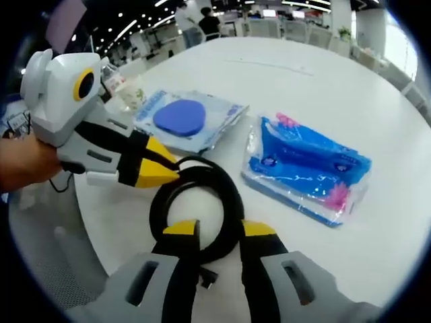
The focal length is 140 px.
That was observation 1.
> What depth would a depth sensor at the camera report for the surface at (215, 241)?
11.4 centimeters
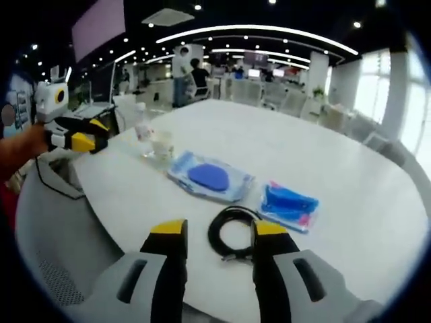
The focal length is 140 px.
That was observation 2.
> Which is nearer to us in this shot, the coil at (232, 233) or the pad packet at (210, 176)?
the coil
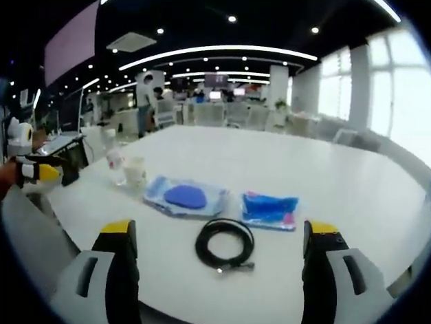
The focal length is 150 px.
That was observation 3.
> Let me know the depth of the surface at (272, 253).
21.6 centimeters
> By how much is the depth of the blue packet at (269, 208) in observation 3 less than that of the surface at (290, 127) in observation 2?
44.0 centimeters
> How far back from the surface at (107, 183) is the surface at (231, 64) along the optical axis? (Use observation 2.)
361.3 centimeters
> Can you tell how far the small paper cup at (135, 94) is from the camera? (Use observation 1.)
26.1 centimeters
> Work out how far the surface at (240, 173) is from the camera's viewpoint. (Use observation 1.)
15.8 centimeters
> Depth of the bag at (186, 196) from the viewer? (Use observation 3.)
35.7 centimeters
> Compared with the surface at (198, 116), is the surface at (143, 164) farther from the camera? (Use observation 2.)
no
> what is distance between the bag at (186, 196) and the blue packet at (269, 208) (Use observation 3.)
20.4 centimeters
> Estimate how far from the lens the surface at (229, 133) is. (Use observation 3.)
101.8 centimeters
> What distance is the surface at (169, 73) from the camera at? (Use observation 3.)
490.3 centimeters
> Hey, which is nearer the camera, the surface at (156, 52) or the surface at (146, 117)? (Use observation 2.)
the surface at (146, 117)
